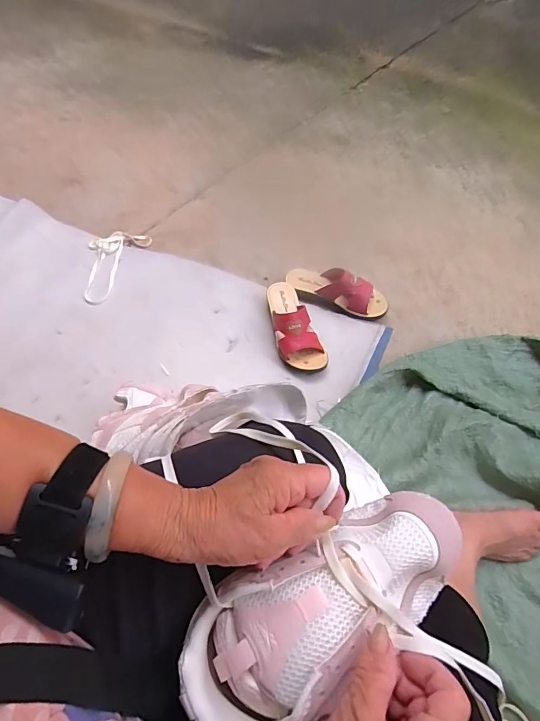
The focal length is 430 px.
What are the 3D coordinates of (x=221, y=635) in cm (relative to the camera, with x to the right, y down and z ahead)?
(-3.5, 19.6, 30.8)

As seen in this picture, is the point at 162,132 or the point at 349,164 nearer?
the point at 349,164

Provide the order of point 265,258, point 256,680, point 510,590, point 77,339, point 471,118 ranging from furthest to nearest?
point 471,118
point 265,258
point 77,339
point 510,590
point 256,680

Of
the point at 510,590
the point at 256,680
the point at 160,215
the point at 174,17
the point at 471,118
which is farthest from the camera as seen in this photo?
the point at 174,17

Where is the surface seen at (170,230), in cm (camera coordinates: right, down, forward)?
(-25.7, -33.5, 111.5)

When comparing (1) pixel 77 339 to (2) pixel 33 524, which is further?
(1) pixel 77 339

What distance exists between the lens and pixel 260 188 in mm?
1187

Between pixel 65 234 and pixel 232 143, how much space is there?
621mm

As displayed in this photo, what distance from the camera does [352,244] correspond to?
3.477ft

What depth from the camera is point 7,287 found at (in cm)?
105.9

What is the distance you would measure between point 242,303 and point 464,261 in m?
0.535

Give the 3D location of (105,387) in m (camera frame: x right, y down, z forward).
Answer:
(-0.334, 0.056, 0.877)

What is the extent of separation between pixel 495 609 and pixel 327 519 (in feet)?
1.613

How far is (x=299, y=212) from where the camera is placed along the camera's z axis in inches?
44.93

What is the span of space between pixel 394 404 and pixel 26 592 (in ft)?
2.189

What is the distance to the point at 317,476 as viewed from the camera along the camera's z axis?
29.7 cm

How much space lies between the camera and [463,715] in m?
0.239

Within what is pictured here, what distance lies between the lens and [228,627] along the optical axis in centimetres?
30.8

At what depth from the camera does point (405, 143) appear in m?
1.307

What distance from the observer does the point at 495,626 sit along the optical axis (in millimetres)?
604

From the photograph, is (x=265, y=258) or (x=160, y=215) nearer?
(x=265, y=258)

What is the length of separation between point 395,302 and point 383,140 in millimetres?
656

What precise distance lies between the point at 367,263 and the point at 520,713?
0.834 meters
